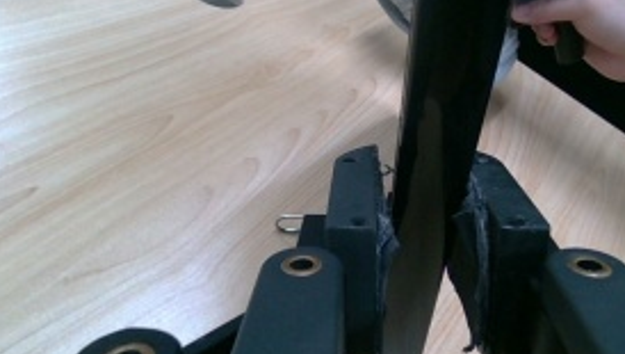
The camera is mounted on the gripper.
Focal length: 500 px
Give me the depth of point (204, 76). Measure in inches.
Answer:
Approx. 15.4 in.
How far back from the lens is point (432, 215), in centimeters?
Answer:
Approx. 8.8 cm.
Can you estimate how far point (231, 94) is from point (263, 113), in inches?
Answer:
Approx. 1.1 in.
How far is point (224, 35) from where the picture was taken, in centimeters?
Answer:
Approx. 43.5 cm.
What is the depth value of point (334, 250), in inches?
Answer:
Approx. 3.2 in.
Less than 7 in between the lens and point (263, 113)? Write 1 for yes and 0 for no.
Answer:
0
